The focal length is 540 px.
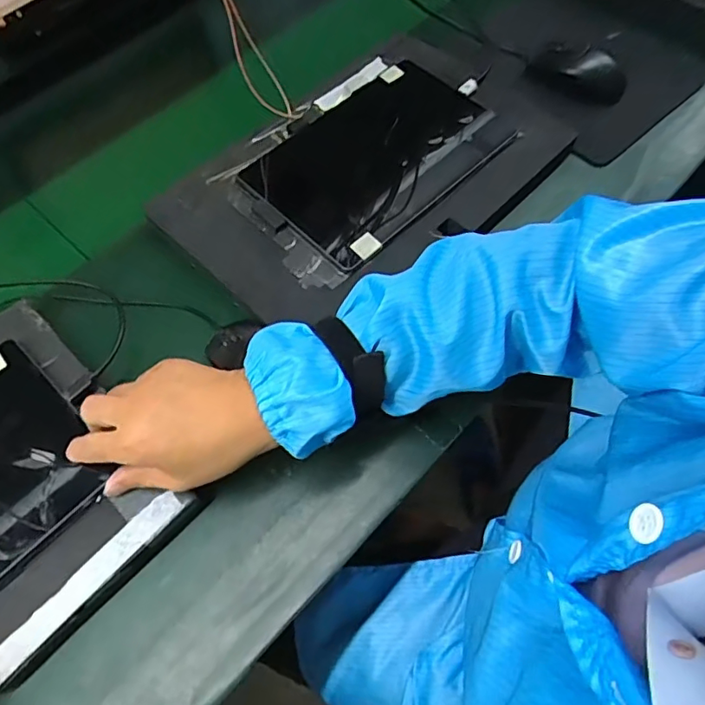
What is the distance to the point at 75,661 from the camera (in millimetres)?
394

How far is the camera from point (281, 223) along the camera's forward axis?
0.526 metres

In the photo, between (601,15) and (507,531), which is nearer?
(507,531)

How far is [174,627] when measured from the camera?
401 mm

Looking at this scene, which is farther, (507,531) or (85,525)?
(507,531)

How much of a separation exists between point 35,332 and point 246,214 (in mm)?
222

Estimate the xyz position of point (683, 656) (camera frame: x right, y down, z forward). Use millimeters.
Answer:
(144, 132, 236)

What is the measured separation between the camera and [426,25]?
0.694 m

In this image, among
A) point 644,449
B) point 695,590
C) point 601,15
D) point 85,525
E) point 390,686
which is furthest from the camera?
point 601,15

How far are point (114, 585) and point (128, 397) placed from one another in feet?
0.467

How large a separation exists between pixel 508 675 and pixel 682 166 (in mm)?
556

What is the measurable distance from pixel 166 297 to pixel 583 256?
377mm

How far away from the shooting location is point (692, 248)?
30.9 centimetres

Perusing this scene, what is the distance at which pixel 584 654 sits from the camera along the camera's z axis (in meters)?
0.287

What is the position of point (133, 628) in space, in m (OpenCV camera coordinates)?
(-0.161, 0.203, 0.400)

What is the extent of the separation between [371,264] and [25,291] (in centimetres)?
32.6

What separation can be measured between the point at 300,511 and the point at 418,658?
221 millimetres

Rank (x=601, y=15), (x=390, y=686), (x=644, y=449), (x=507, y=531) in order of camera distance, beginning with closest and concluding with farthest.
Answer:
(x=644, y=449), (x=507, y=531), (x=390, y=686), (x=601, y=15)

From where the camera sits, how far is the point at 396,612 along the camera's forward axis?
0.572 meters

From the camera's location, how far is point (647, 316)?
0.316 meters

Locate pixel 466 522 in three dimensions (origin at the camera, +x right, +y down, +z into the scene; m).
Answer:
(0.216, 0.322, 1.030)

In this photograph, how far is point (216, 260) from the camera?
0.516 metres
